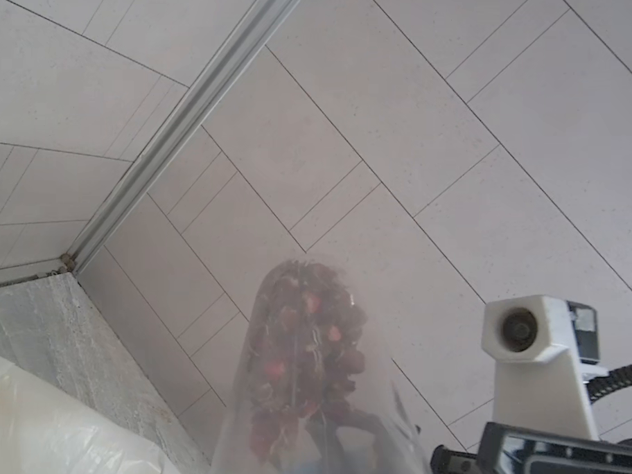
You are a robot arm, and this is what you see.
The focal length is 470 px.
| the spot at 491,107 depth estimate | 64.3 cm |
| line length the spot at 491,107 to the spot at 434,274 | 19.2 cm |
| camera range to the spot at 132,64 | 51.6 cm |
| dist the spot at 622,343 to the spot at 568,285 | 8.3 cm |
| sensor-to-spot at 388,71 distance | 65.6 cm |
